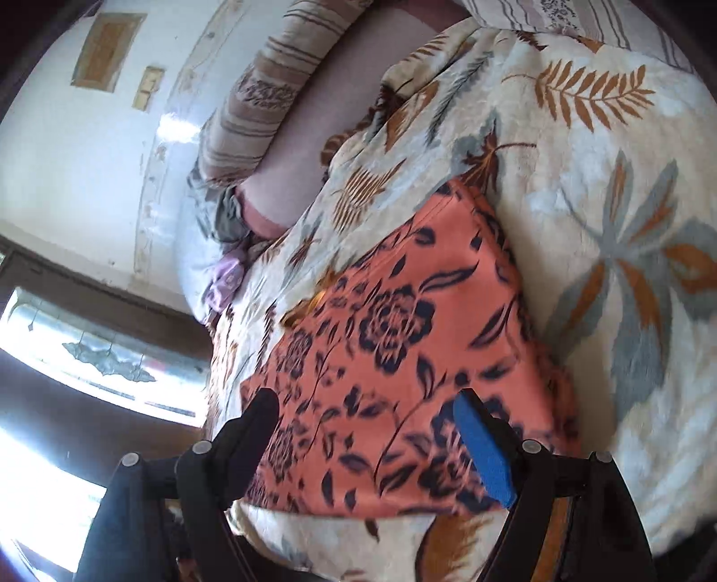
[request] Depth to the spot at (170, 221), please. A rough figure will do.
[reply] 36 in
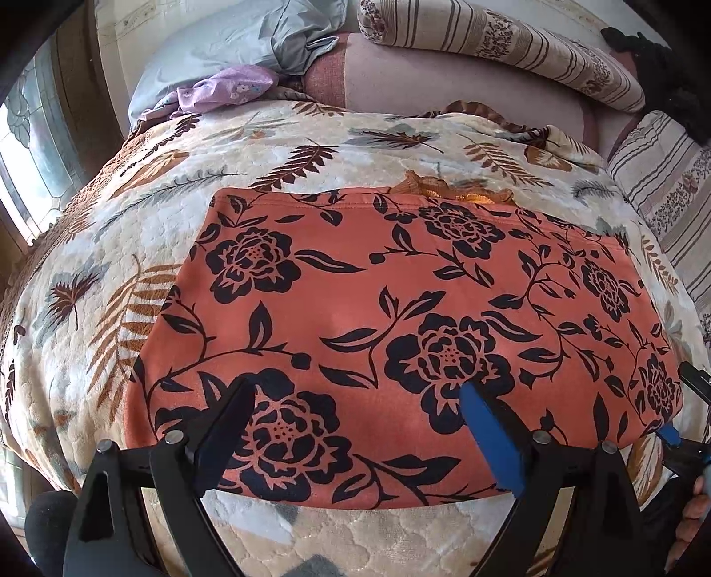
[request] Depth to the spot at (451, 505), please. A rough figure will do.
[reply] 5 in
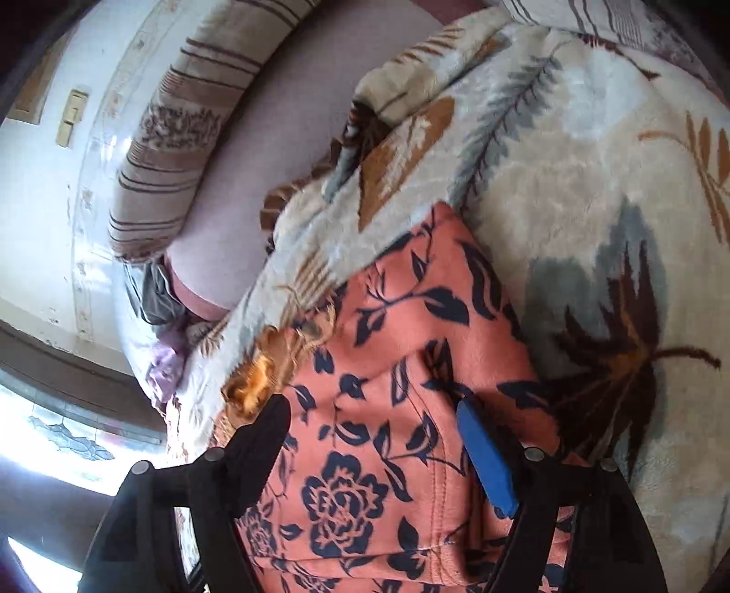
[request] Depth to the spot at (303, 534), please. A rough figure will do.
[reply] 6 in
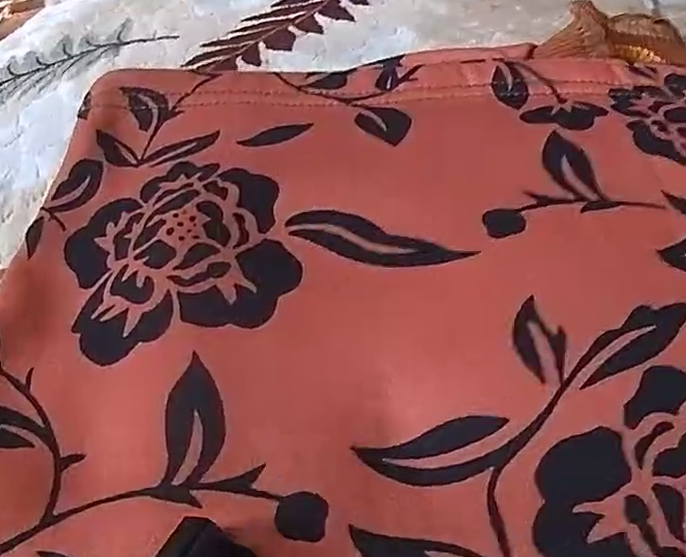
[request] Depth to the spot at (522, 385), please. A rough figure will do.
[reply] 5 in
